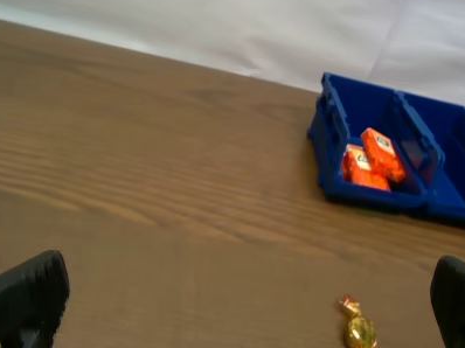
In the wrist camera image, the vertical offset of the gold candy from the gripper's pointing line is 16.4 cm down.
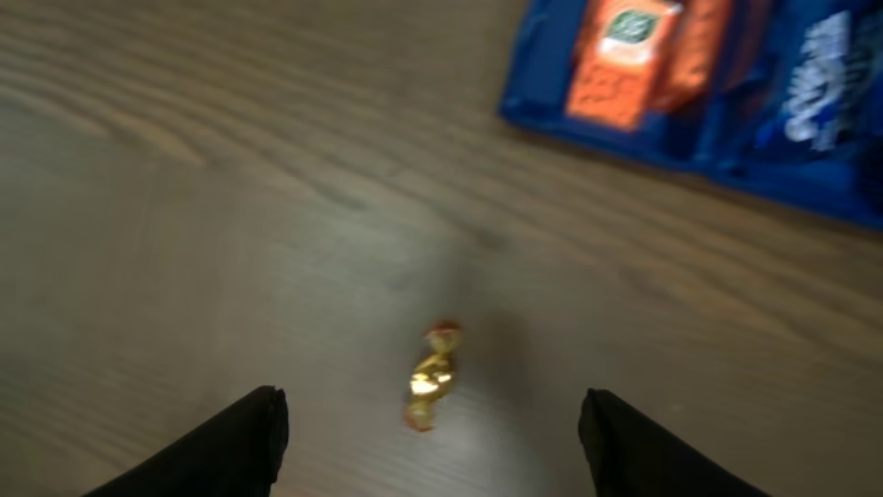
In the wrist camera image, the vertical offset of the blue three-compartment tray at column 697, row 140 from the gripper's pointing line is 2.2 cm up.
